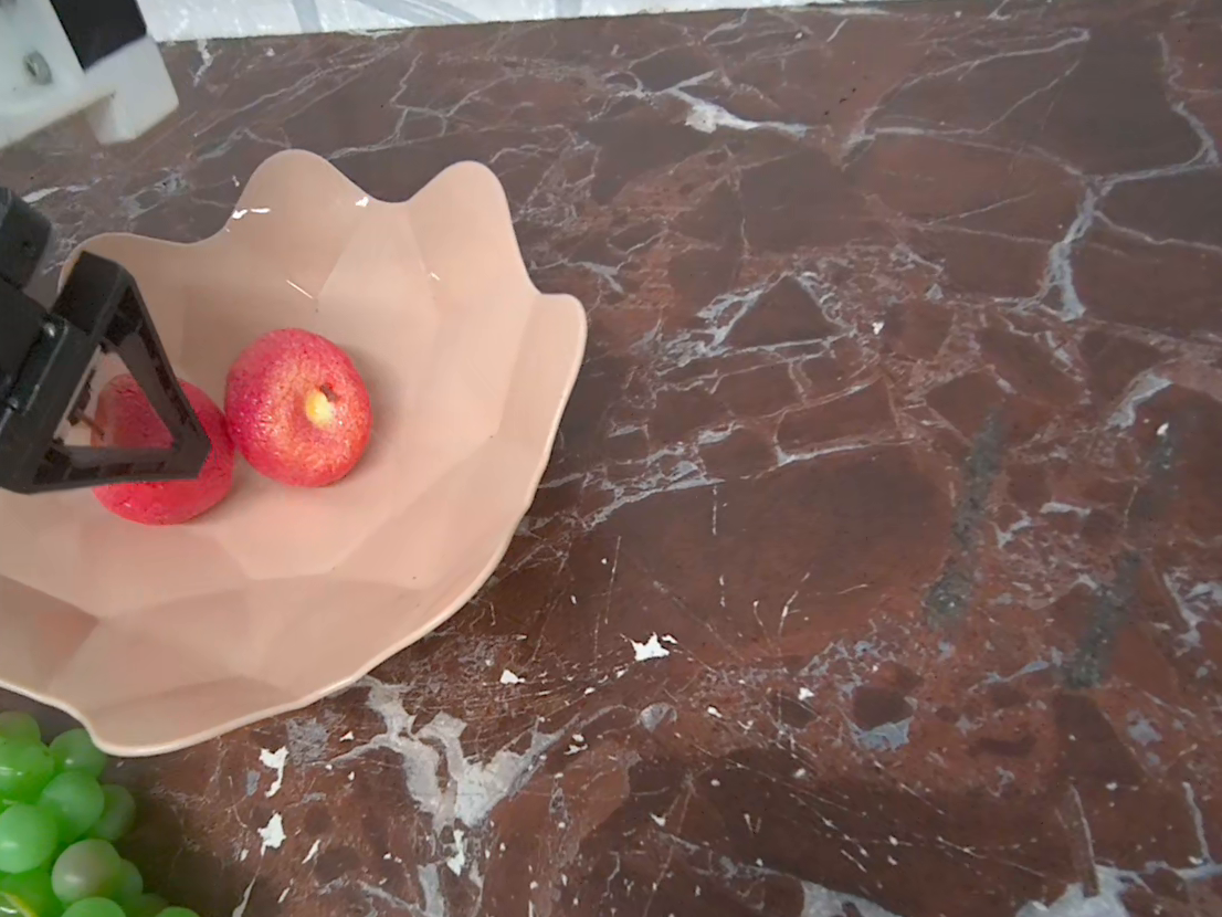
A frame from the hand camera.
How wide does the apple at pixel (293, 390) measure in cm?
5.4 cm
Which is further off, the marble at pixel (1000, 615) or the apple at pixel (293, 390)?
the apple
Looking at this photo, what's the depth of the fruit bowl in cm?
27.8 cm
